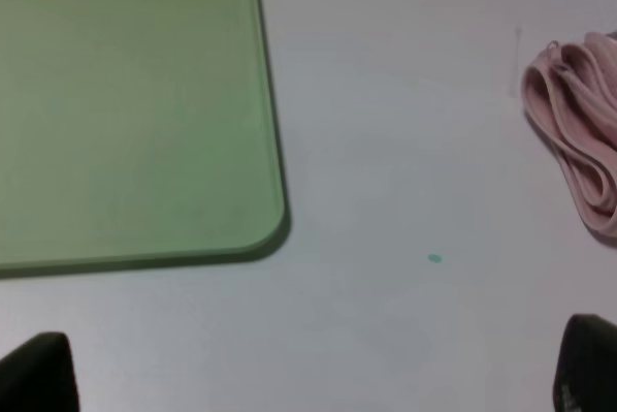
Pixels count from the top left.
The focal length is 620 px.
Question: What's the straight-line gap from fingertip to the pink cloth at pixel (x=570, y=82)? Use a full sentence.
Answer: The pink cloth lies roughly 39.6 cm from the fingertips.

